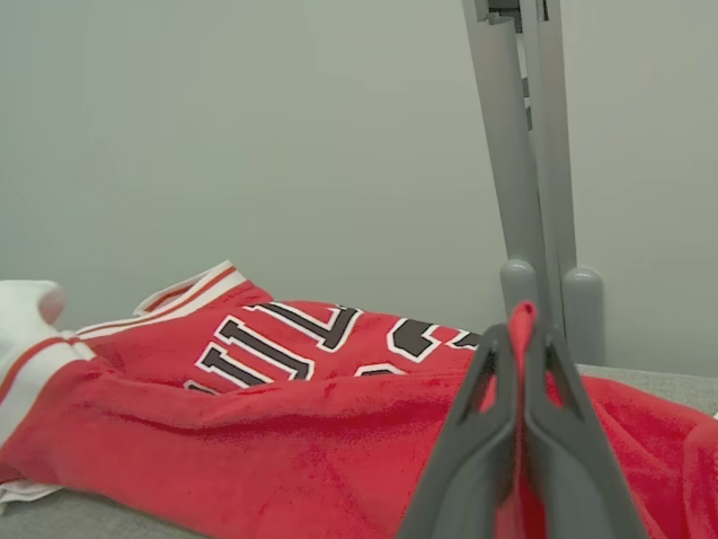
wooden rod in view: no
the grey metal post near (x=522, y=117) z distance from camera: 453 mm
